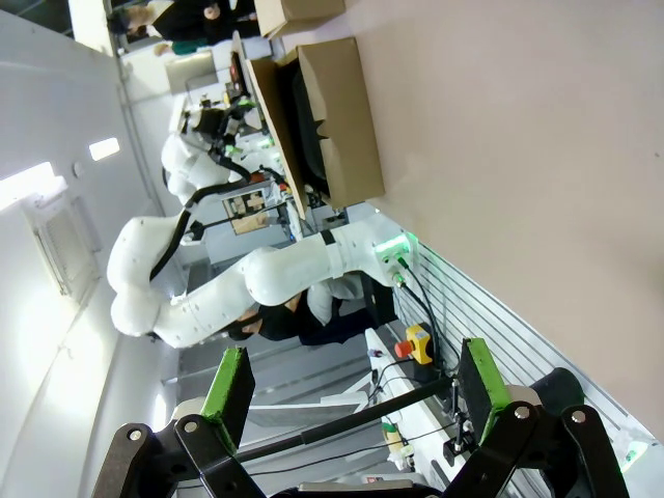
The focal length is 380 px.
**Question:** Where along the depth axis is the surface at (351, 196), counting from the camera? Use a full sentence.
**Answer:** The surface at (351, 196) appears at a camera distance of 0.556 metres.

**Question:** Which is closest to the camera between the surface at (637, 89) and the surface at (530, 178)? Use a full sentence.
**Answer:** Checking the surface at (637, 89) against the surface at (530, 178), the one with less depth is the surface at (637, 89).

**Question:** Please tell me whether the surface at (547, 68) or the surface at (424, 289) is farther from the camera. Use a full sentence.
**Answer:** Of the surface at (547, 68) and the surface at (424, 289), the camera is farther from the surface at (424, 289).

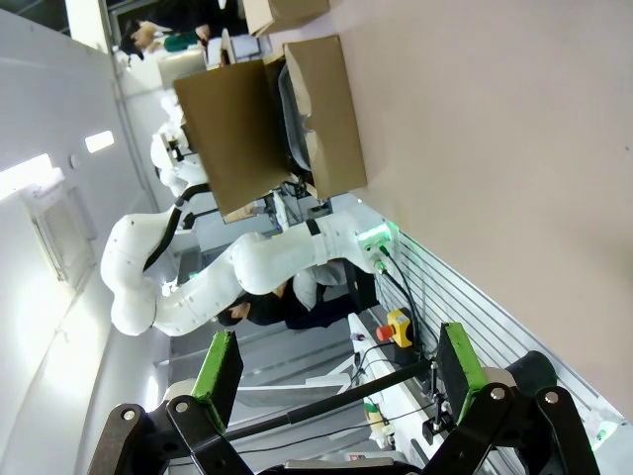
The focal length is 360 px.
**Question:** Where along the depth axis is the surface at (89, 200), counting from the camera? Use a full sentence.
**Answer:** The surface at (89, 200) appears at a camera distance of 3.176 metres.

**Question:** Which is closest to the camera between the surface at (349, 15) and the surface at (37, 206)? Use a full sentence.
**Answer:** Checking the surface at (349, 15) against the surface at (37, 206), the one with less depth is the surface at (349, 15).

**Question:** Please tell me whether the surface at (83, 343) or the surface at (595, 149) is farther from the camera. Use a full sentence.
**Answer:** Of the surface at (83, 343) and the surface at (595, 149), the camera is farther from the surface at (83, 343).

